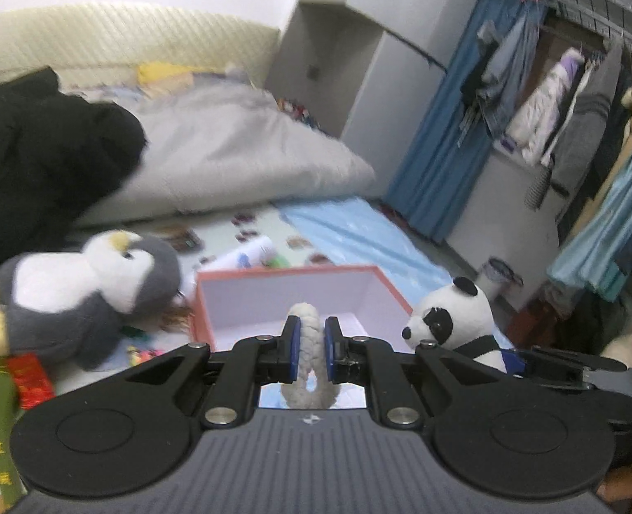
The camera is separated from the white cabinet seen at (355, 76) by 1.67 metres.
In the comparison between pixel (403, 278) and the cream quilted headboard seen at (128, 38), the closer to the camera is pixel (403, 278).
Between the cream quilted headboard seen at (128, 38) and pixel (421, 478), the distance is 1.87 metres.
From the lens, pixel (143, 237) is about 0.41 metres away.
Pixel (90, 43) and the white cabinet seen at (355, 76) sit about 1.57 metres from each other.
